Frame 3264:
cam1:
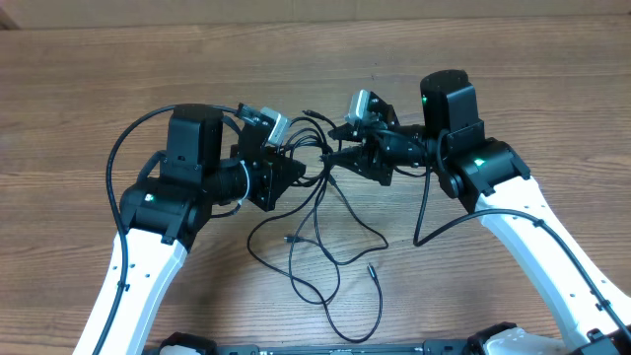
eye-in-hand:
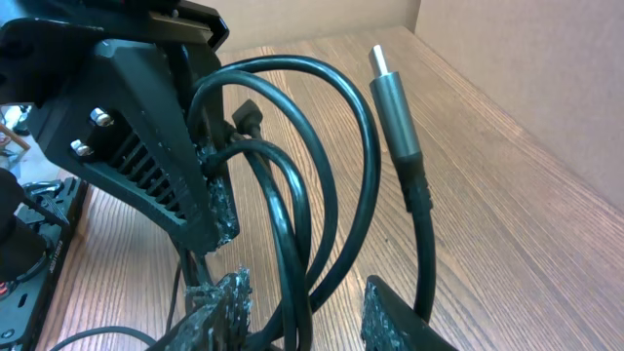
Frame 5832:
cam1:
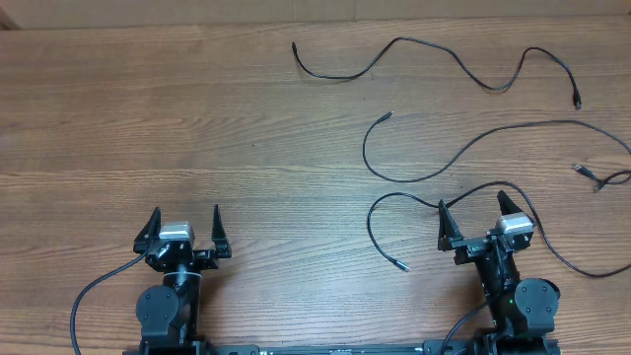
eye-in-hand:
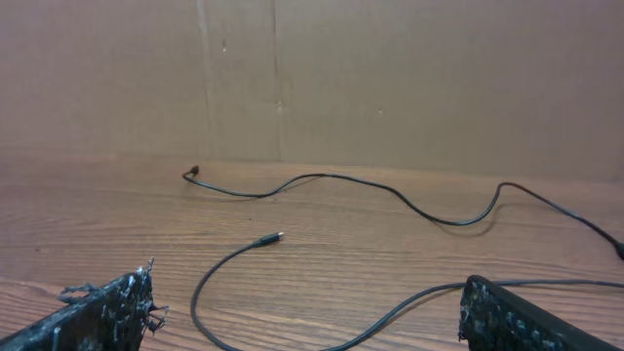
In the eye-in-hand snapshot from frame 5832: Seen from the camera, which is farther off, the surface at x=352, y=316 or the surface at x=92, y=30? the surface at x=92, y=30
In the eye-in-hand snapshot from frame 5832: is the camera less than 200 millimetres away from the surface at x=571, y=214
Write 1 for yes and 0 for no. 0
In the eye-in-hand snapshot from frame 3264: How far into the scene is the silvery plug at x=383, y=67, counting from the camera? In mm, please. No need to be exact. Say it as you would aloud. eighty-one millimetres
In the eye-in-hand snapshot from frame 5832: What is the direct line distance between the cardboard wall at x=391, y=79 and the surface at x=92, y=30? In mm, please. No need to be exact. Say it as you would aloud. five hundred ninety millimetres
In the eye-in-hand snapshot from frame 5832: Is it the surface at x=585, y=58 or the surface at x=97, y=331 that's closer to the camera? the surface at x=97, y=331
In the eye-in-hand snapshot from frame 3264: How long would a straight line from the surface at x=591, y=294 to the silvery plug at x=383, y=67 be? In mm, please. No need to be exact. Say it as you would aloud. four hundred thirty-seven millimetres
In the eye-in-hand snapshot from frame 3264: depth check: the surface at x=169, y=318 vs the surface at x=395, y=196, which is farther the surface at x=395, y=196
